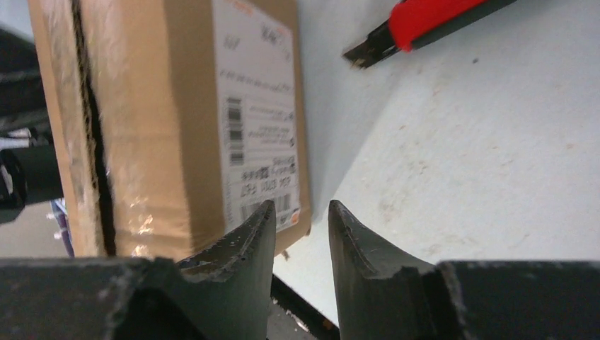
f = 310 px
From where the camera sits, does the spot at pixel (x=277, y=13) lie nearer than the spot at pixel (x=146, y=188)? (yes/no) No.
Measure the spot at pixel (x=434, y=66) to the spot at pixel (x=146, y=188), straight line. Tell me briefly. Just about 17.4 cm.
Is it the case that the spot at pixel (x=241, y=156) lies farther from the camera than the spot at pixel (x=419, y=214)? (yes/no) No.
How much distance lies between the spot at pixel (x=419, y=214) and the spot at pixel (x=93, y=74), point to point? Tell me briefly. Roughly 20.1 cm.
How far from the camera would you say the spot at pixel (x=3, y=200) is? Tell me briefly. About 26.9 cm.
